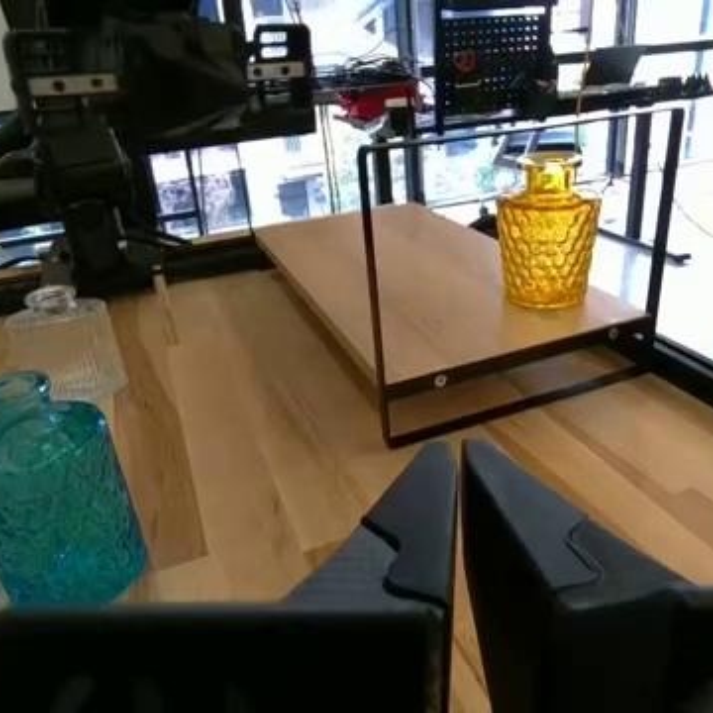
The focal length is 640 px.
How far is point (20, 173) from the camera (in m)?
1.005
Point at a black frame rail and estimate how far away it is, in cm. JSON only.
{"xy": [630, 335], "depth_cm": 46.8}
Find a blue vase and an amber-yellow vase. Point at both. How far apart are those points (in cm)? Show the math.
Blue vase: at (36, 472), depth ≈ 26.3 cm
Amber-yellow vase: at (547, 216), depth ≈ 42.8 cm
Offset in the image plane ≈ 28.7 cm
Depth offset = 42.8 - 26.3 = 16.5 cm
Distance = √(offset in the image plane² + depth offset²) = √(28.7² + 16.5²) = 33.1 cm
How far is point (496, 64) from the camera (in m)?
2.358
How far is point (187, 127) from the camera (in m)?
0.371
